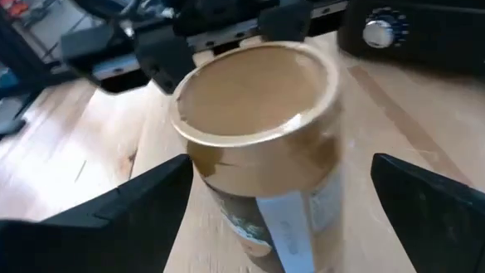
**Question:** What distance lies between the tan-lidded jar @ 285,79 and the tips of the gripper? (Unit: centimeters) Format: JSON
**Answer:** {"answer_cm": 3.6}

